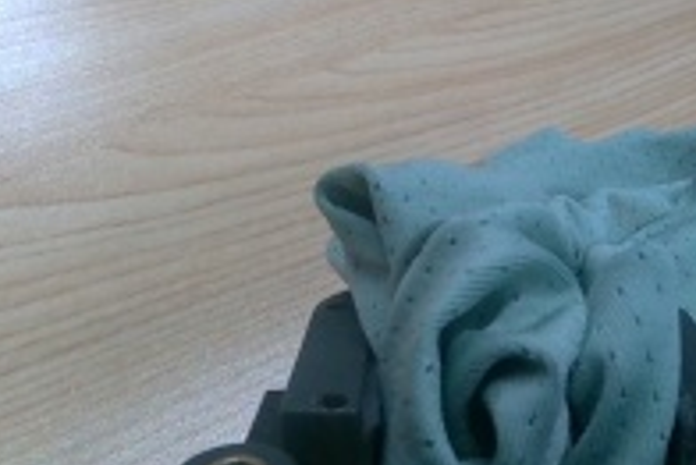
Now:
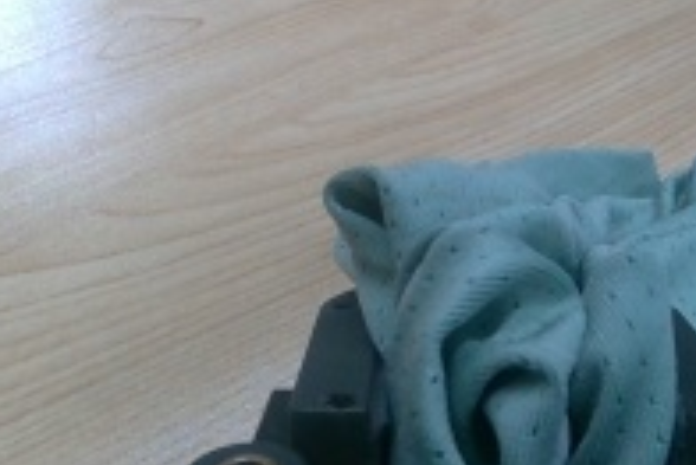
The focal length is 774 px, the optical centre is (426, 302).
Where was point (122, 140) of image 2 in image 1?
[138, 69]
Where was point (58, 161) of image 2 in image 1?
[64, 86]
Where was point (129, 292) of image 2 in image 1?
[144, 239]
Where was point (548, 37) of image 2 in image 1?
[600, 7]
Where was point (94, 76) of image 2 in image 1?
out of view
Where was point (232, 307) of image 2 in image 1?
[262, 264]
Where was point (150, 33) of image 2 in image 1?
out of view
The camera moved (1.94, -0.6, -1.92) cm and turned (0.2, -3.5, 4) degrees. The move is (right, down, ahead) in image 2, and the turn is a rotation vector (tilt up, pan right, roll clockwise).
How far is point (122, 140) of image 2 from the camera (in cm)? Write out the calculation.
Same point in image 1: (138, 69)
Lens distortion: small
With the camera's turn undone = (138, 69) rotated by (-0.2, 3.5, -4) degrees = (176, 95)
Disparity in x = 176 − 122 = 54 px
Pixels from centre = 176 − 426 = -250 px
Depth = (focal length × move right − pixels from centre × move ahead) ÷ disparity = (774 × 1.94 − (-250) × (-1.92)) ÷ 54 = (1501.56 − 480) ÷ 54 = 1021.56 ÷ 54 = 18.9 cm
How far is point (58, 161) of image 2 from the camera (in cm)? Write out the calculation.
Same point in image 1: (64, 86)
Lens distortion: small
With the camera's turn undone = (64, 86) rotated by (-0.2, 3.5, -4) degrees = (107, 118)
Disparity in x = 107 − 58 = 49 px
Pixels from centre = 107 − 426 = -319 px
Depth = (focal length × move right − pixels from centre × move ahead) ÷ disparity = (774 × 1.94 − (-319) × (-1.92)) ÷ 49 = (1501.56 − 612.48) ÷ 49 = 889.08 ÷ 49 = 18.1 cm
